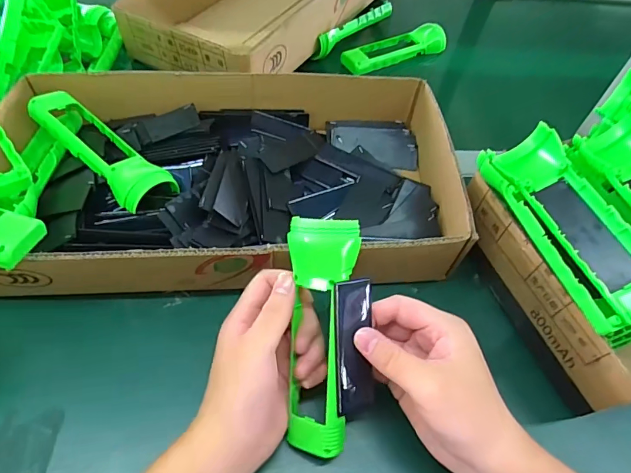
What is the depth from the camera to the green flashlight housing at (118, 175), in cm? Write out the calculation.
Edges: (47, 93), (176, 193)
Physical span parallel to the image plane ≈ 14.8 cm
Span in pixels = √((176 − 47)² + (193 − 93)²) = 163 px
Focal length ≈ 430 px
Depth = focal length × physical span ÷ span in pixels = 430 × 14.8 ÷ 163 = 39.0 cm
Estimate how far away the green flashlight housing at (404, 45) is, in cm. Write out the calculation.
Edges: (341, 63), (445, 33)
Physical span parallel to the image plane ≈ 15.6 cm
Span in pixels = √((445 − 341)² + (63 − 33)²) = 108 px
Depth = focal length × physical span ÷ span in pixels = 430 × 15.6 ÷ 108 = 62.1 cm
